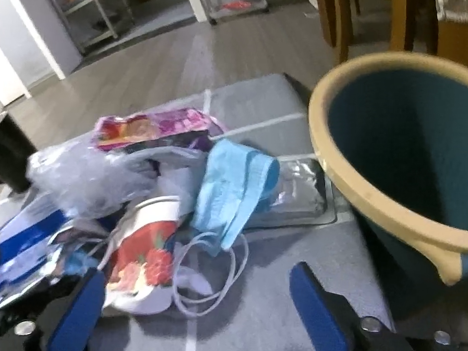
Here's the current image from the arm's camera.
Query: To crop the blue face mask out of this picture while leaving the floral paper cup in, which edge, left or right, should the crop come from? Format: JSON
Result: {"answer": "right"}
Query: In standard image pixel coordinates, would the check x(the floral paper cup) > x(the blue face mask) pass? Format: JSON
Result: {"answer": "no"}
